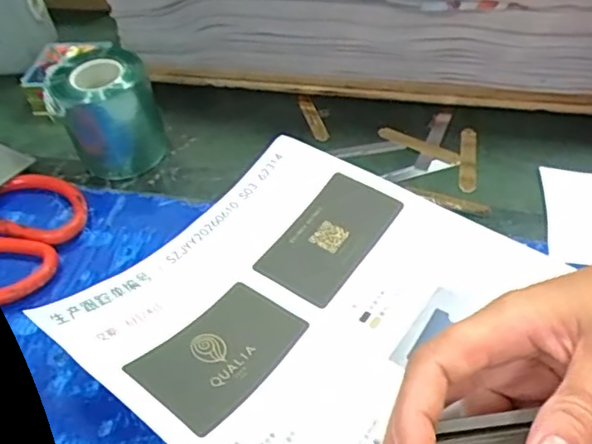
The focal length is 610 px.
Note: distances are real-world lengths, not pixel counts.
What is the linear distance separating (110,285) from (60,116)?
11.9cm

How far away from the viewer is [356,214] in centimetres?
37.1

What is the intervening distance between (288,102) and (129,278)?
193 millimetres

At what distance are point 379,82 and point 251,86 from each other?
0.096m

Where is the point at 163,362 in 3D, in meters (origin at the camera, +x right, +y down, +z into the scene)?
(-0.064, 0.068, 0.297)

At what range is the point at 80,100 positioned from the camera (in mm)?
369

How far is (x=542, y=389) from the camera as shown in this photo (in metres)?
0.273

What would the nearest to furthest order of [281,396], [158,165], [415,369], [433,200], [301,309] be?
[415,369] < [281,396] < [301,309] < [433,200] < [158,165]

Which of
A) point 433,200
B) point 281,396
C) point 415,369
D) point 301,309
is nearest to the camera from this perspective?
point 415,369

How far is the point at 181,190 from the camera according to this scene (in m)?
0.405

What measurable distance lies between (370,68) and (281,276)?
17.4 centimetres

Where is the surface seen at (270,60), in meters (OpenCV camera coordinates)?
(-0.018, -0.118, 0.445)

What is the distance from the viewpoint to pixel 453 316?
1.063ft

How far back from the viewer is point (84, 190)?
404 millimetres

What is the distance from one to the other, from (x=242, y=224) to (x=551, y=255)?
18.0cm

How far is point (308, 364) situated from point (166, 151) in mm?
194

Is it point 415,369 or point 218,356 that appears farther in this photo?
point 218,356

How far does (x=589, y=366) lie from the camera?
228 millimetres

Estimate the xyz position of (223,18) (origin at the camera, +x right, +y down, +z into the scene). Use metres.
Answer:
(-0.051, -0.143, 0.430)

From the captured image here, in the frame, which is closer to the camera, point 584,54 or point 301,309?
point 301,309

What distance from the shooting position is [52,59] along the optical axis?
18.20 inches

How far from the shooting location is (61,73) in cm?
38.4

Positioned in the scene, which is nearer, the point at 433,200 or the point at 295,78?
the point at 433,200
